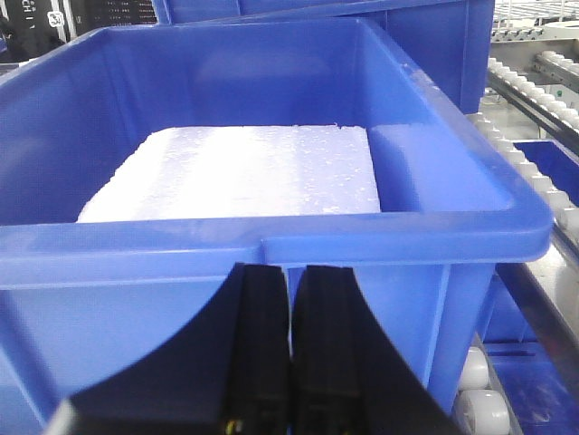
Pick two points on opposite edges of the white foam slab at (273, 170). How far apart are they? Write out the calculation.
Actual size ≈ 24.2 cm
Edge pixels: (114, 175), (372, 167)
Size in pixels = √((372 - 114)² + (175 - 167)²) = 258 px
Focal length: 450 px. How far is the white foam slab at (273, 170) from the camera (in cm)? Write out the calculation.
Distance = focal length · actual size / size in pixels = 450 · 24.2 / 258 = 42.2 cm
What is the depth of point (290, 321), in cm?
10.0
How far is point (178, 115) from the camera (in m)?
0.616
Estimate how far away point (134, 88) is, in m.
0.581
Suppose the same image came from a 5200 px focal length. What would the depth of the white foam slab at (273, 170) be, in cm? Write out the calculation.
Distance = focal length · actual size / size in pixels = 5200 · 24.2 / 258 = 487.8 cm
